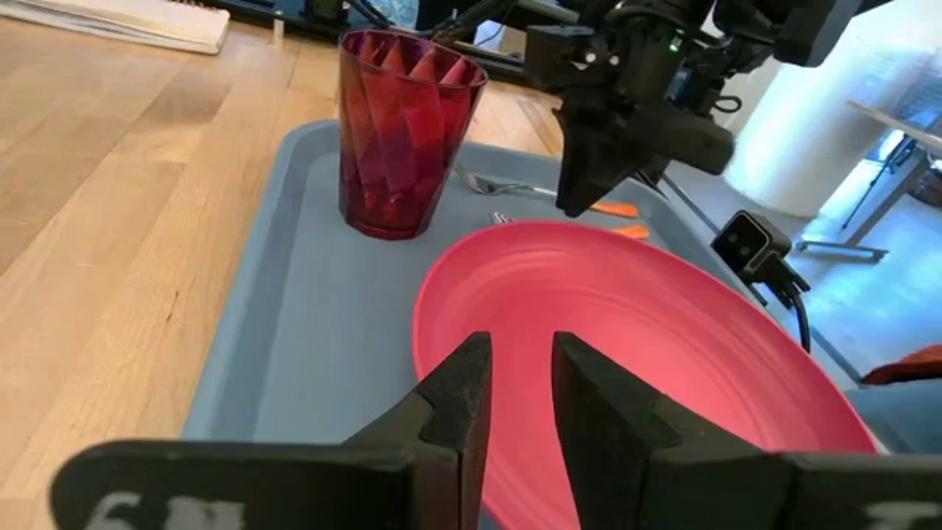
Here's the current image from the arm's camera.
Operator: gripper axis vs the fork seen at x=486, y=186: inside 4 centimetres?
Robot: Yes.
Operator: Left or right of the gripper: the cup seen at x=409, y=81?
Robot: left
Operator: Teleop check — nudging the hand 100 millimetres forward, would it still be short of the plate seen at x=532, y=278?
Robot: Yes.
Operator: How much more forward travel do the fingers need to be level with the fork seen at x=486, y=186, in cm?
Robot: 33.7
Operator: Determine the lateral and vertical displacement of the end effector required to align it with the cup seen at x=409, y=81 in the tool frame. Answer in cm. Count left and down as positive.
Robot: (4.6, -6.3)
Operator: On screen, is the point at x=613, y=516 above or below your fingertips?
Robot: Below.
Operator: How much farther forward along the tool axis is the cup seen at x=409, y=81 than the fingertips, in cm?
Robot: 18.0
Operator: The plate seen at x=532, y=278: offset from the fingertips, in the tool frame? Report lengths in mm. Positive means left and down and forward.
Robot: (-27, 60, 203)
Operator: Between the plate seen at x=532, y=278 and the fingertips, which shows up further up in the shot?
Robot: The plate seen at x=532, y=278.
